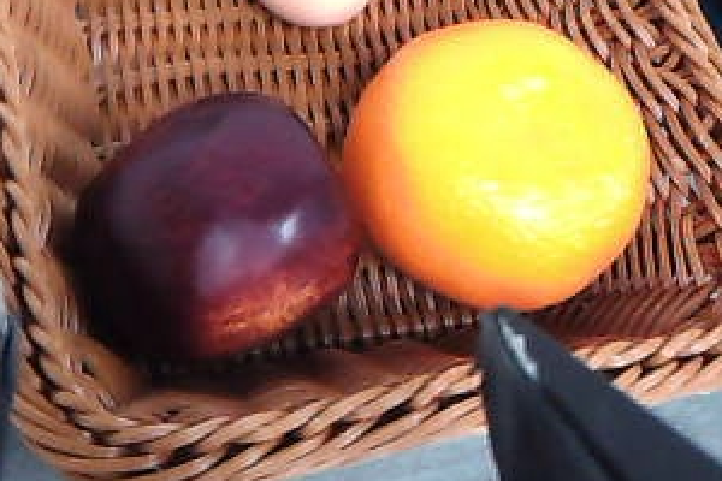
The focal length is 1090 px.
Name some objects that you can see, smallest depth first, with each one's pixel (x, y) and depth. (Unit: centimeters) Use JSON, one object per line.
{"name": "red apple", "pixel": [225, 222], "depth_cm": 24.3}
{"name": "orange fruit", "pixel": [494, 164], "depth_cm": 26.1}

